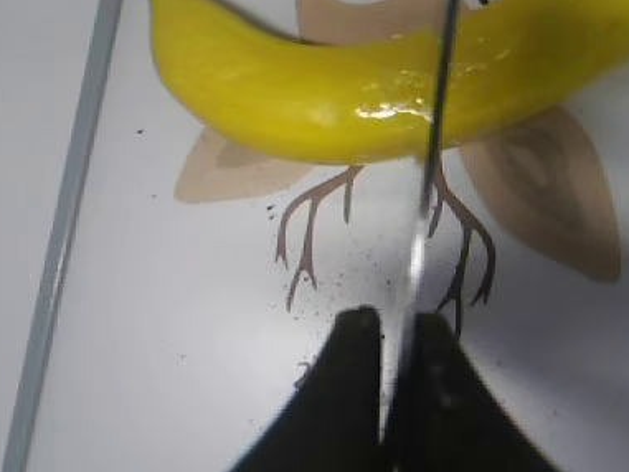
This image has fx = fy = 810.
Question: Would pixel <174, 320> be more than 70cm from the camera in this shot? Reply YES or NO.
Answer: NO

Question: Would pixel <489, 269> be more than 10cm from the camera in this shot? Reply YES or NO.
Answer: YES

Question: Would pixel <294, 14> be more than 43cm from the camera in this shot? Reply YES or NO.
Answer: NO

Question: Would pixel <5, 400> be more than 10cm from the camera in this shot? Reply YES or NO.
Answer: YES

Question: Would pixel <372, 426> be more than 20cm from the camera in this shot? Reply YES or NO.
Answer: NO

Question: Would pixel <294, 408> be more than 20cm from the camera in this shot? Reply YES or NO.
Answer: NO

